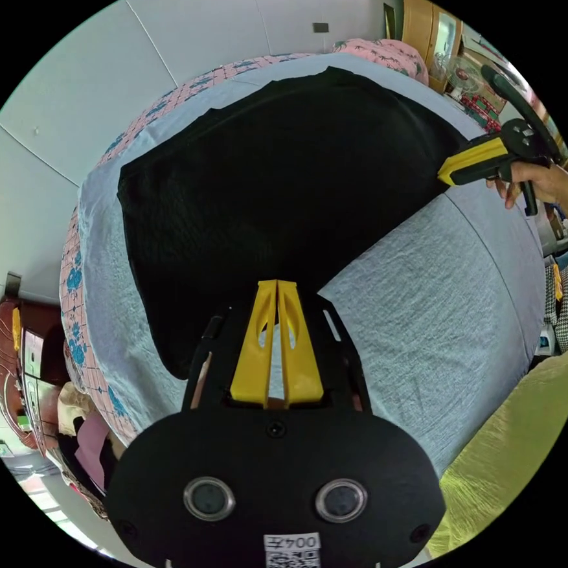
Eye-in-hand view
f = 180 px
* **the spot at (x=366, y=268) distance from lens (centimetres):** 20.1
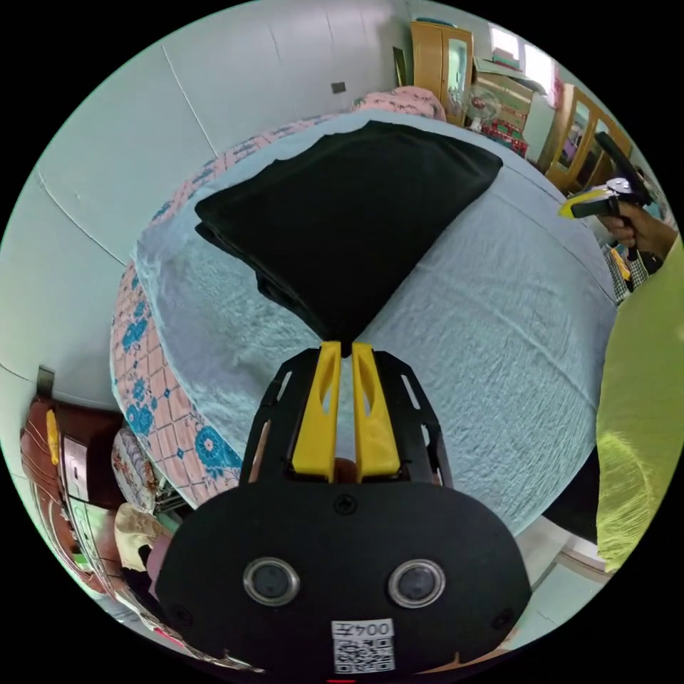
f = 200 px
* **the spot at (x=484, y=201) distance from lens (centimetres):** 27.1
